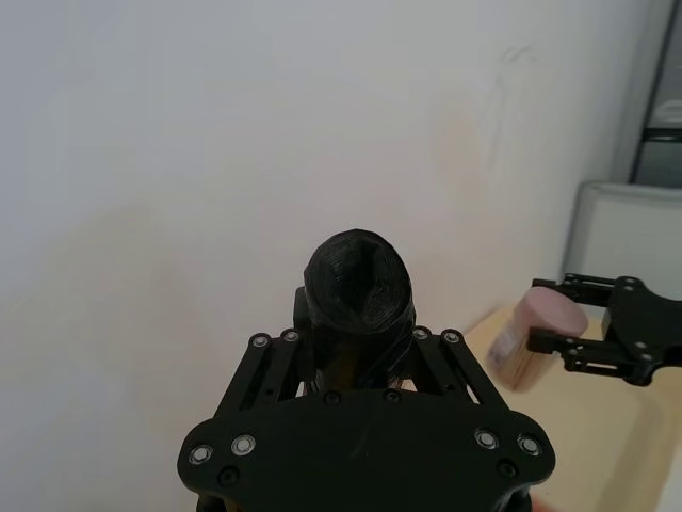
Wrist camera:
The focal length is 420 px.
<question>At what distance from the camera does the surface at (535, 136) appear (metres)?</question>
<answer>0.619 metres</answer>
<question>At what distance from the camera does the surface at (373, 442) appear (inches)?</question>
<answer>4.0 inches</answer>
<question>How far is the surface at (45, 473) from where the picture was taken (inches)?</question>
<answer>9.0 inches</answer>
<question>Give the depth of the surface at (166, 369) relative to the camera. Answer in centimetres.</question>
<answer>26.7 centimetres</answer>
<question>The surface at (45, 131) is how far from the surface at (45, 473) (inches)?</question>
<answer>7.2 inches</answer>
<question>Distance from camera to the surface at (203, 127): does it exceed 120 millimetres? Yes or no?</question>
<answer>yes</answer>
